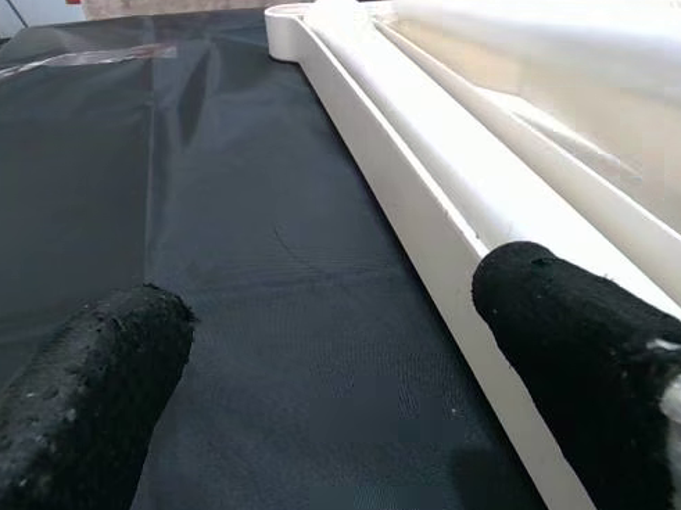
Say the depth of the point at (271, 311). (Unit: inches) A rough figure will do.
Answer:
7
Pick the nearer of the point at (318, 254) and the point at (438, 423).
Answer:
point at (438, 423)
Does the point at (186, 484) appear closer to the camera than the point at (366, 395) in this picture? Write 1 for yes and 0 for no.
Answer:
1
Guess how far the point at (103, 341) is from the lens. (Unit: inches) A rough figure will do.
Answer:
3
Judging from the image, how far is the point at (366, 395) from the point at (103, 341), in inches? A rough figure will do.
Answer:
3
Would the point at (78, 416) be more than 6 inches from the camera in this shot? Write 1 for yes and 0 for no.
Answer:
0
